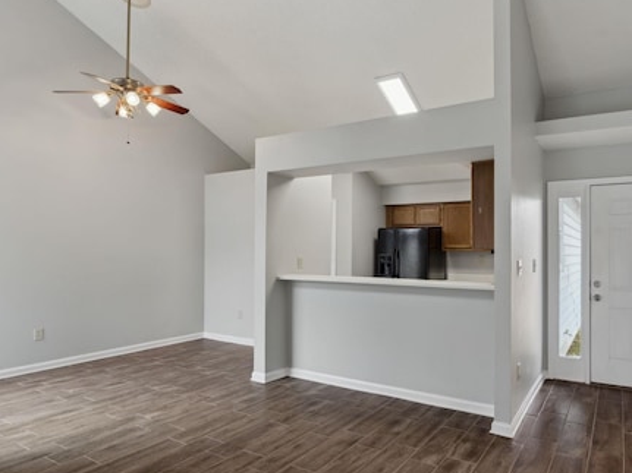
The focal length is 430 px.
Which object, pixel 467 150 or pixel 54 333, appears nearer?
pixel 467 150

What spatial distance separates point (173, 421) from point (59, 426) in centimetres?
81

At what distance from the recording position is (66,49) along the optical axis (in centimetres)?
533

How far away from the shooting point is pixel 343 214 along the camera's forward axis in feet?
21.4

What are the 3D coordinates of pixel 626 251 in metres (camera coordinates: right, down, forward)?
(3.02, 0.14, 3.75)

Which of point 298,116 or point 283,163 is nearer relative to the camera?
point 283,163

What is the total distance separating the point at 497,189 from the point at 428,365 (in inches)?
63.5

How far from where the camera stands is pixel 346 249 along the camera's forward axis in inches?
255

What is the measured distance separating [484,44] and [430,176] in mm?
2717

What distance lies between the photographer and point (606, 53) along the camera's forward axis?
3.64 m

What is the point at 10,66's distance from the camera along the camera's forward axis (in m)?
4.93

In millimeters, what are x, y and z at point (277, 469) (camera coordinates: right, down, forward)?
(-219, 1420, 2578)

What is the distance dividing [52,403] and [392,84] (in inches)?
176

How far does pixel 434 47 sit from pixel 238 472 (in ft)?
13.0

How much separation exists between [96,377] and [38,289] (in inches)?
46.7

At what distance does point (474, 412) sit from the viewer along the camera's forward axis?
3.24 metres

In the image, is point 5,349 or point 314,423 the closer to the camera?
point 314,423

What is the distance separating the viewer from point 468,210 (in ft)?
20.8

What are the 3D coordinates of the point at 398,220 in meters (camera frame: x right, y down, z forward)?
(1.44, -0.27, 7.18)

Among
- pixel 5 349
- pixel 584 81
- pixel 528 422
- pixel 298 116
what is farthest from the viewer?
pixel 298 116

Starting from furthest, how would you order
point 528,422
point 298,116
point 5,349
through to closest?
point 298,116
point 5,349
point 528,422

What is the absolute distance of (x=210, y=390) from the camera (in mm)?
4146

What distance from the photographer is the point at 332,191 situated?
6.31 m
